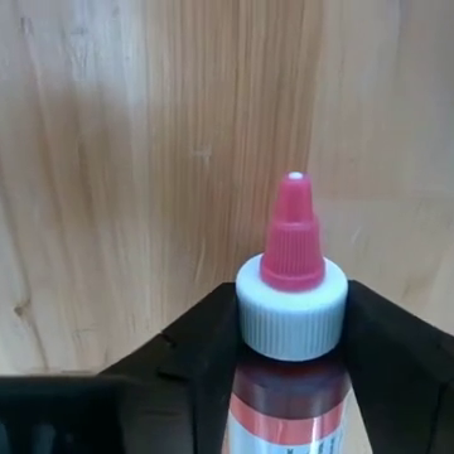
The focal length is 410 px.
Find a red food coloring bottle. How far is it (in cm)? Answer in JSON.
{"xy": [283, 404], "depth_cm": 9.3}
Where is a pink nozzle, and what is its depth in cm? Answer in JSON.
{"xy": [291, 233], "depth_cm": 8.7}
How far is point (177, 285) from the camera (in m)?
0.118
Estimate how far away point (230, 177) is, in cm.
10.4
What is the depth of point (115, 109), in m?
0.093
